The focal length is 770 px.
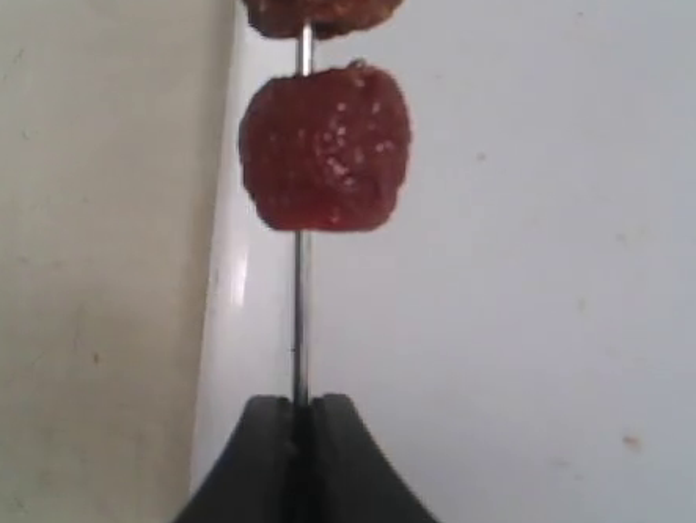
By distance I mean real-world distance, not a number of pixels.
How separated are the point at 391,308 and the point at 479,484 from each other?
1.63 inches

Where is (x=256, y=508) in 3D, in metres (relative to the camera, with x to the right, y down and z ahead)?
(-0.010, 0.026, 0.084)

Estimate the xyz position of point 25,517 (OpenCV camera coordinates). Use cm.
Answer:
(-10.9, 8.7, 26.0)

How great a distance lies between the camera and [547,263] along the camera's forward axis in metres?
0.16

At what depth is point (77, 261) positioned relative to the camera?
0.25m

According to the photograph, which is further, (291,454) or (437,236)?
(437,236)

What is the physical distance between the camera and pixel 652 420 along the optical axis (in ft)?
0.48

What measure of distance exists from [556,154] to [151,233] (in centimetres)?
12.5

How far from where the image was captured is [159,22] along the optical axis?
23.2 cm

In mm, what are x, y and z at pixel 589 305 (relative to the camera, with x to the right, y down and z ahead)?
(46, 8, 153)

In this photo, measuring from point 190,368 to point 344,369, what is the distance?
5.5 centimetres

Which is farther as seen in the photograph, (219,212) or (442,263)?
(219,212)

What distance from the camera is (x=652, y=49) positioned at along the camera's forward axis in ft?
0.49

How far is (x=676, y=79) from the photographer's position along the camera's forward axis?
0.479 feet

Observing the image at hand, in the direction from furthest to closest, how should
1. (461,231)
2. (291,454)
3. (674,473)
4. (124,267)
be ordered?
1. (124,267)
2. (461,231)
3. (674,473)
4. (291,454)

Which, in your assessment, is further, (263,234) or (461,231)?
(263,234)

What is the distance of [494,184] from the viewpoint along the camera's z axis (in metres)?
0.17

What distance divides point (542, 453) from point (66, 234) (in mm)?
170

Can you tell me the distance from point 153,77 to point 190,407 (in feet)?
0.33

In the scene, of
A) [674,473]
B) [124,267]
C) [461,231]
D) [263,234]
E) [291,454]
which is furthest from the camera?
[124,267]

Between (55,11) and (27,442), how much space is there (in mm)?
150

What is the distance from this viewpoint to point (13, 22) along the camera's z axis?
280 millimetres

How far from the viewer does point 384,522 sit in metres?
0.08
